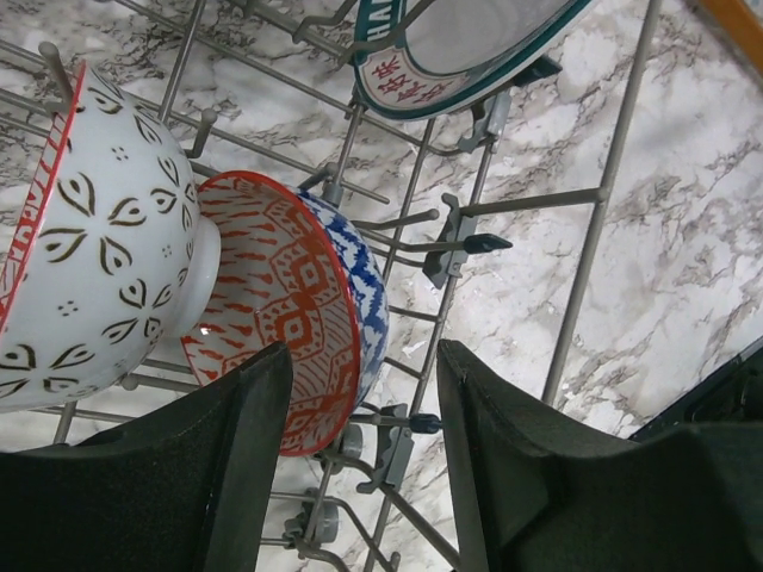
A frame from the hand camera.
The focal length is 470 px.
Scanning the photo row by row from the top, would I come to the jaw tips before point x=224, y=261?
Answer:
No.
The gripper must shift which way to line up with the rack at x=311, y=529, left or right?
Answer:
Left.
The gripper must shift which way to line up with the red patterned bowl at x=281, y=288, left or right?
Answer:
Left.
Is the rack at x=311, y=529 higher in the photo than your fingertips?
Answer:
No.
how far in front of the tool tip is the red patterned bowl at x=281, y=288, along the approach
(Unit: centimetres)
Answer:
Around 6.7 cm.
